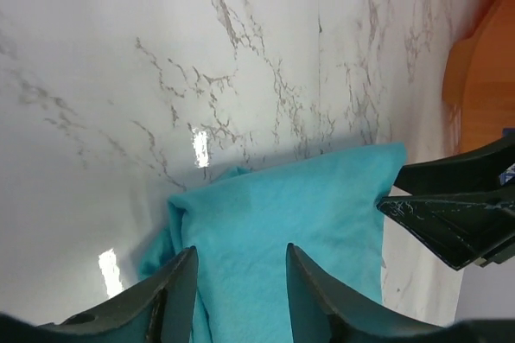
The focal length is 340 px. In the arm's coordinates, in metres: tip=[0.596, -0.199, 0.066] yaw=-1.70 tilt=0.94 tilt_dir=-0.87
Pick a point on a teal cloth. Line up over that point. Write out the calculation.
Teal cloth: at (314, 203)
Going straight down, the gripper lands at: (206, 237)
Offset right in the image ~ 0.085 m
Offset up in the image ~ 0.004 m
Image right, in the arm's axes = (cos(yaw), sin(yaw)) = (cos(-1.70), sin(-1.70)) = (-0.129, -0.992)
Image up, in the arm's axes = (-sin(yaw), cos(yaw)) = (0.992, -0.129)
Move = offset right * image right + offset up * image up = 0.085 * (-0.129, -0.992) + 0.004 * (0.992, -0.129) = (-0.007, -0.085) m
Goal = tip + move = (0.596, -0.199) + (-0.007, -0.085) = (0.589, -0.284) m
Length of the move = sqrt((-0.007)**2 + (-0.085)**2) = 0.085 m
Lined up before moving (within 0.02 m)? 0.085 >= 0.02, so no
